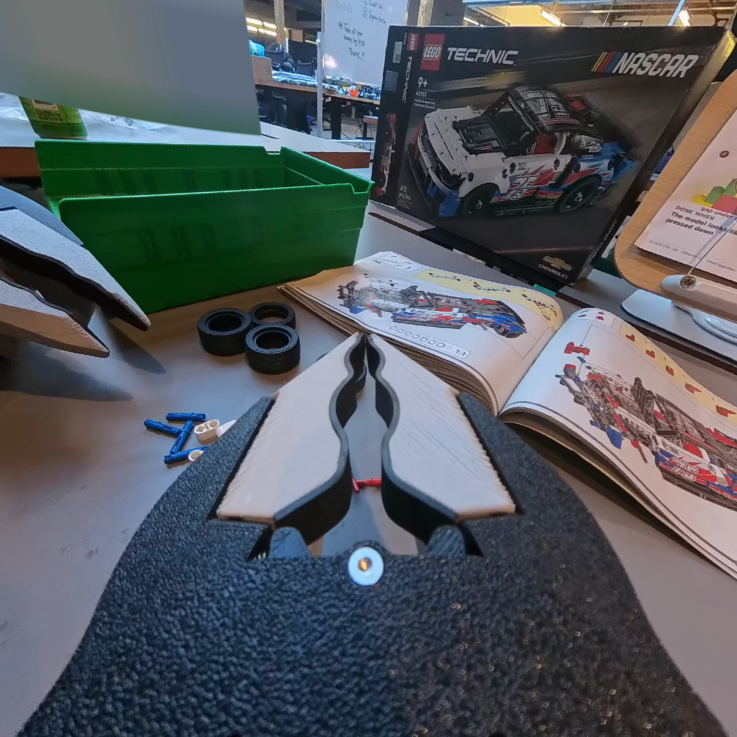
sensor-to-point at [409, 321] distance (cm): 29.4
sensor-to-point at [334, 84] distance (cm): 263.4
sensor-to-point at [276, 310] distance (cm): 30.6
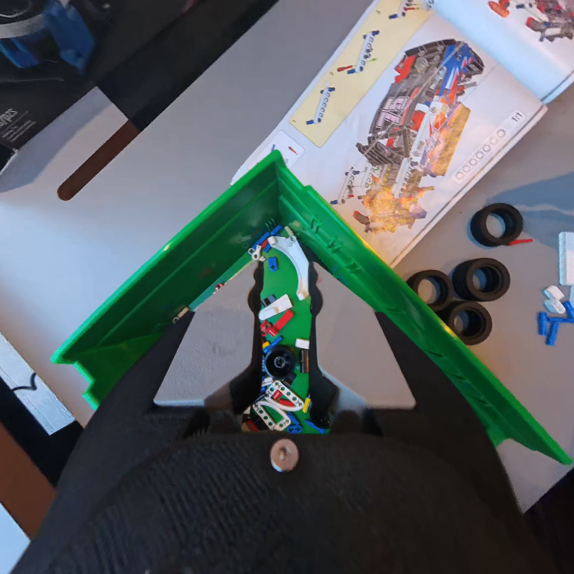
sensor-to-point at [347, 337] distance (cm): 8.3
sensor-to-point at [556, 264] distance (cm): 25.3
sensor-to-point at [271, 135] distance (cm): 25.9
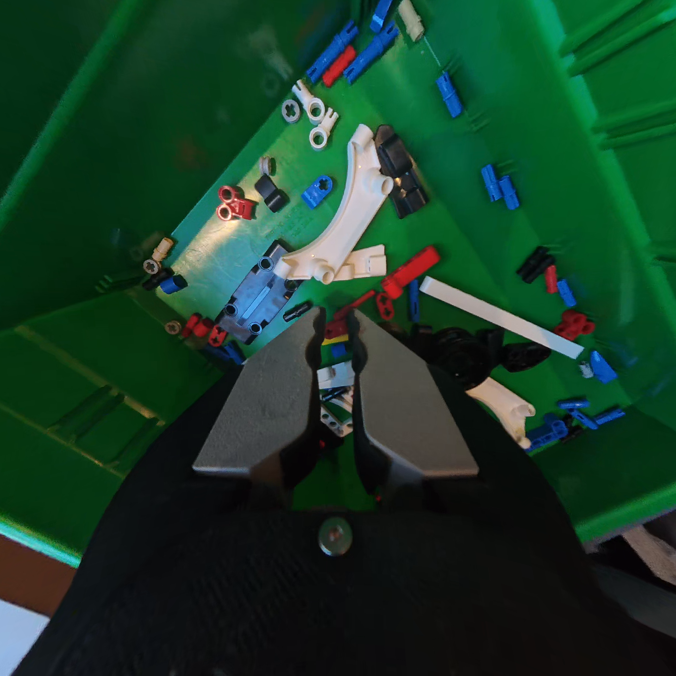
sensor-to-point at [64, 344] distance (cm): 11.7
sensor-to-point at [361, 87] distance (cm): 11.9
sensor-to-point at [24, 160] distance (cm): 6.4
